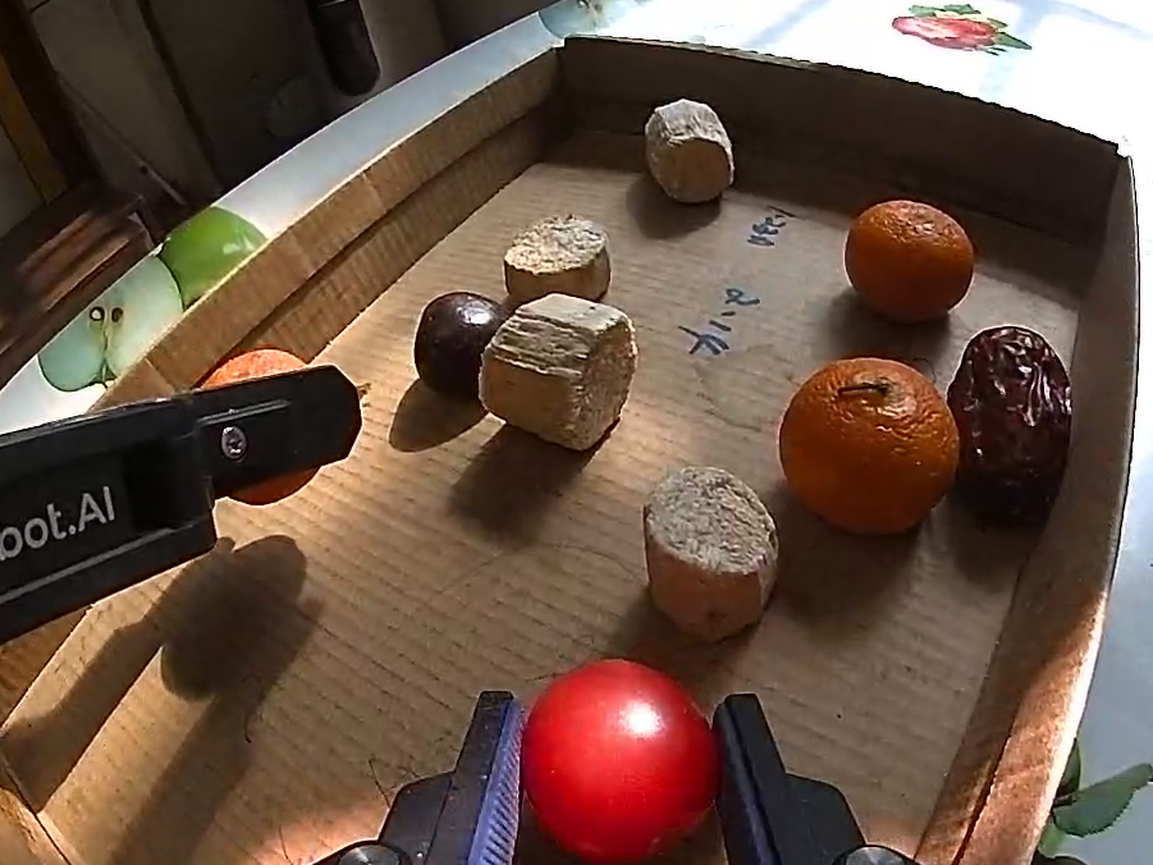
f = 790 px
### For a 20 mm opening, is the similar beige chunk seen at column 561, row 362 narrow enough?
no

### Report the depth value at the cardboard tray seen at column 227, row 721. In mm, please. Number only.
148

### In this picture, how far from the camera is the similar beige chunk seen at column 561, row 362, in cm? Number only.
15

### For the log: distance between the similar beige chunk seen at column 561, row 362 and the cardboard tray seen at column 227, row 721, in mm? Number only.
103

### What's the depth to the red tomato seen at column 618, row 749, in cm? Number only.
11

